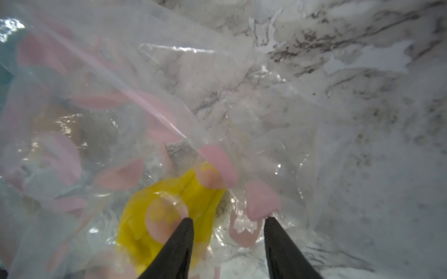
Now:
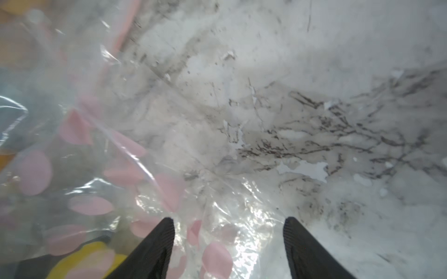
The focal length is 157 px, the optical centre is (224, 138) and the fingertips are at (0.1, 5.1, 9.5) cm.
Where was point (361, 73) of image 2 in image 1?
out of view
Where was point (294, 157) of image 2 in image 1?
[353, 44]
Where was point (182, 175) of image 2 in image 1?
[201, 101]
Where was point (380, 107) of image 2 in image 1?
out of view
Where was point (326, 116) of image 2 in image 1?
out of view
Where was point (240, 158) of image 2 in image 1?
[272, 64]
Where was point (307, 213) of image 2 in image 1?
[369, 124]
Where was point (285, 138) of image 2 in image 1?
[339, 18]
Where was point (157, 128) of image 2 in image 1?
[173, 52]
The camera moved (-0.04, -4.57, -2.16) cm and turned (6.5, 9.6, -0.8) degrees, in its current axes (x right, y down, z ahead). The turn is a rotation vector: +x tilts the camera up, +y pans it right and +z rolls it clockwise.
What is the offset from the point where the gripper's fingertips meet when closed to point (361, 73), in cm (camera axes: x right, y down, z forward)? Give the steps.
Match in image 1: out of view, so can't triangulate
Depth ≈ 9.8 cm
Right of the camera ≈ 8.6 cm
Down from the camera ≈ -3.8 cm
From the fingertips = (right, down, depth) − fingertips = (8.6, -3.8, 9.8) − (0.1, 5.1, 9.5) = (8.5, -8.9, 0.3) cm
If I closed now, would that point be between the fingertips? no
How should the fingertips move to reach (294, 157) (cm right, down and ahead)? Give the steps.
Match in image 1: (353, 44)
Lens distortion: small
Corrected for the turn = (353, 44) rotated by (-6.5, -9.6, 0.8) degrees = (310, 76)
Disparity in y = 76 − 157 = -81 px
Pixels from centre = 76 − 138 = -62 px
Depth = (focal length × move down − pixels from centre × move ahead) ÷ disparity = (157 × (-4.57) − (-62) × (-2.16)) ÷ (-81) = (-717.49 − 133.92) ÷ (-81) = -851.41 ÷ (-81) = 10.5 cm
Right of the camera = (x − centre x) × depth ÷ focal length = (294 − 224) × 10.5 ÷ 157 = 4.7 cm
Down from the camera = (y − centre y) × depth ÷ focal length = (157 − 138) × 10.5 ÷ 157 = 1.3 cm
From the fingertips = (right, down, depth) − fingertips = (4.7, 1.3, 10.5) − (0.1, 5.1, 9.5) = (4.6, -3.8, 1.0) cm
If I closed now, would that point be between the fingertips? no
